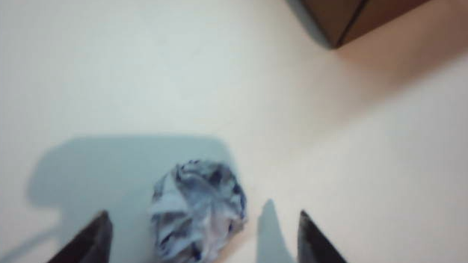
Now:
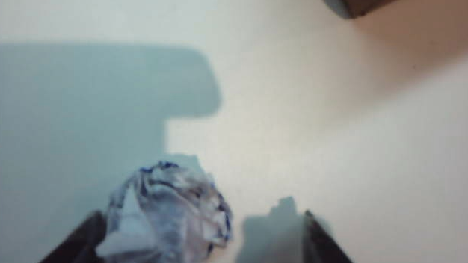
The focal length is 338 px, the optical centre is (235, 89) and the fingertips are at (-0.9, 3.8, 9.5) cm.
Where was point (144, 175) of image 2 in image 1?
[178, 167]
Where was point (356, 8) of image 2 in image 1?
[333, 40]
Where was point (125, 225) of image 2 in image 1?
[165, 197]
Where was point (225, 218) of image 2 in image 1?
[240, 199]
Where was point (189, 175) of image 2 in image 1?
[211, 163]
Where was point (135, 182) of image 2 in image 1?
[172, 172]
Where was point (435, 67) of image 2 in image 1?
[406, 83]
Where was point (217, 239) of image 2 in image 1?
[234, 216]
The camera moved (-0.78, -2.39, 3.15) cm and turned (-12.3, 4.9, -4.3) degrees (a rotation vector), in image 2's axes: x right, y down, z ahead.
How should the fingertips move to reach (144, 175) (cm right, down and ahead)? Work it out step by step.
In image 1: (178, 167)
Lens distortion: small
Without the rotation = (178, 167) rotated by (12.3, -4.9, 4.3) degrees = (146, 88)
Parallax in y = 88 - 175 = -87 px
Pixels from centre = 88 - 89 = -1 px
Depth = (focal length · move down - pixels from centre · move ahead) / parallax = (338 · (-2.39) - (-1) · 3.15) / (-87) = (-807.82 - (-3.15)) / (-87) = -804.67 / (-87) = 9.2 cm
Right of the camera = (x - centre x) · depth / focal length = (144 - 235) · 9.2 / 338 = -2.5 cm
Down from the camera = (y - centre y) · depth / focal length = (175 - 89) · 9.2 / 338 = 2.3 cm
Offset = (right, down, depth) - fingertips = (-2.5, 2.3, 9.2) - (-0.9, 3.8, 9.5) = (-1.6, -1.5, -0.3) cm
Between the fingers? maybe
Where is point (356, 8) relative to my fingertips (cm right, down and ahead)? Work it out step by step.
In image 1: (333, 40)
Lens distortion: small
Without the rotation = (333, 40) rotated by (12.3, -4.9, 4.3) degrees = (313, -29)
Parallax in x = 313 - 356 = -43 px
Pixels from centre = 313 - 235 = 78 px
Depth = (focal length · move right - pixels from centre · move ahead) / parallax = (338 · (-0.78) - 78 · 3.15) / (-43) = (-263.64 - 245.7) / (-43) = -509.34 / (-43) = 11.8 cm
Right of the camera = (x - centre x) · depth / focal length = (356 - 235) · 11.8 / 338 = 4.2 cm
Down from the camera = (y - centre y) · depth / focal length = (8 - 89) · 11.8 / 338 = -2.8 cm
Offset = (right, down, depth) - fingertips = (4.2, -2.8, 11.8) - (-0.9, 3.8, 9.5) = (5.1, -6.6, 2.3) cm
Between the fingers? no
